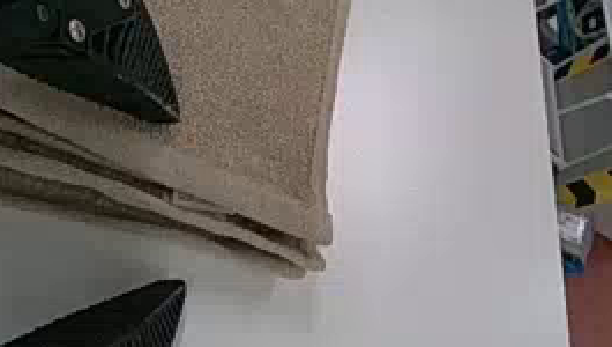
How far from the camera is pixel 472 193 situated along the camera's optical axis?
1.111ft

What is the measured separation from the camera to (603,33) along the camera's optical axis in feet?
7.158

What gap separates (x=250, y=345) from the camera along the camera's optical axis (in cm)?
21.0

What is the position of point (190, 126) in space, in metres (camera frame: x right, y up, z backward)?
(-0.049, 0.020, -0.225)

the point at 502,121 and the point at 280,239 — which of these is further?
the point at 502,121

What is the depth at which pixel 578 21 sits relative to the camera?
2.325 metres

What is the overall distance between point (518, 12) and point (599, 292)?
2.210m

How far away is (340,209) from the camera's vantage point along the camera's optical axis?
26.4 cm

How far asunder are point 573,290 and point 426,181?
2.132 m

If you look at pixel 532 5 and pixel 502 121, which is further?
pixel 532 5

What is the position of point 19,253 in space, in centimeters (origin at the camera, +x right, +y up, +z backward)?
(-9.7, -2.7, -18.0)

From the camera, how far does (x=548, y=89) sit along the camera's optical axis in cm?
219.3

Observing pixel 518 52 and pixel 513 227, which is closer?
pixel 513 227

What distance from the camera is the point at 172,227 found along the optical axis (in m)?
0.213

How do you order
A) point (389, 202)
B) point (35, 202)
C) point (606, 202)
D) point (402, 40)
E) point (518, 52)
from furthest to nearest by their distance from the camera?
point (606, 202)
point (518, 52)
point (402, 40)
point (389, 202)
point (35, 202)

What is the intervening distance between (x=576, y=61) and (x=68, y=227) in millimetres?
2501

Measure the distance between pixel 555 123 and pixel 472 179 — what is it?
2.030m

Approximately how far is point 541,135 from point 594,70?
2.072 metres

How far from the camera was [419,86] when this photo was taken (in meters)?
0.342

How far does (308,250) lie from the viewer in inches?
9.17

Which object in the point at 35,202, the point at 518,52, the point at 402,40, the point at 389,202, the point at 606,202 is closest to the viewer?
the point at 35,202

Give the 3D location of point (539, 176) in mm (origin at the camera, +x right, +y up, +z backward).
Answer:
(195, -3, -400)

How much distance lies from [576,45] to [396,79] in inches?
93.64
